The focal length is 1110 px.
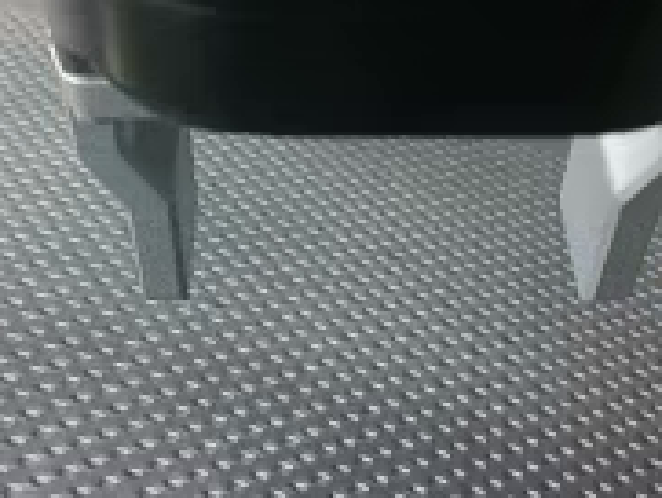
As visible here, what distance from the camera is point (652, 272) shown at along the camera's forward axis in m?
0.803

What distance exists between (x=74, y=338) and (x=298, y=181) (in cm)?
24.5

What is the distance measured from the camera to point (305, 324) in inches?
26.36

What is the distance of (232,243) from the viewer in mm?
723

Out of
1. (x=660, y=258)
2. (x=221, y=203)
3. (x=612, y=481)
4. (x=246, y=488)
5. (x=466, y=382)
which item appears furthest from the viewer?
(x=660, y=258)

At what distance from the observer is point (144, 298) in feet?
2.149

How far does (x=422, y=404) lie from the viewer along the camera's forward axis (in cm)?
63.2

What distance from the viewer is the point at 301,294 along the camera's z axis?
0.694 meters

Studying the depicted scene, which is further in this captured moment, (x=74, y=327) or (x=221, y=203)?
(x=221, y=203)

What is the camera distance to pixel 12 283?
0.641 metres

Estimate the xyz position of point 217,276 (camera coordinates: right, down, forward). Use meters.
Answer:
(-0.071, 0.017, 0.690)

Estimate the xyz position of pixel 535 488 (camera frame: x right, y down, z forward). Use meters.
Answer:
(0.109, 0.127, 0.598)

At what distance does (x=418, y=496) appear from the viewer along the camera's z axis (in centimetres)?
57.4

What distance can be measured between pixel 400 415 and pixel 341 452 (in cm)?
5.0

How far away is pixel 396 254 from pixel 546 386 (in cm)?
14.2

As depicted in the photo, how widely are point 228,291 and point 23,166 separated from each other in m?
0.175

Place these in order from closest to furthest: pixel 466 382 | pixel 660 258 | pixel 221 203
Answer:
pixel 466 382 → pixel 221 203 → pixel 660 258

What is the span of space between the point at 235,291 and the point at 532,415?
0.191m

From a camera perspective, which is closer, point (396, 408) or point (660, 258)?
point (396, 408)

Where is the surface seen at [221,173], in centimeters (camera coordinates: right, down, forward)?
(-7.9, -5.4, 79.1)

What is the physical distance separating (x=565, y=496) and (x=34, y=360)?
29.1 cm

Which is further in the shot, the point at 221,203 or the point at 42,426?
the point at 221,203

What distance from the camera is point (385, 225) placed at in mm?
780
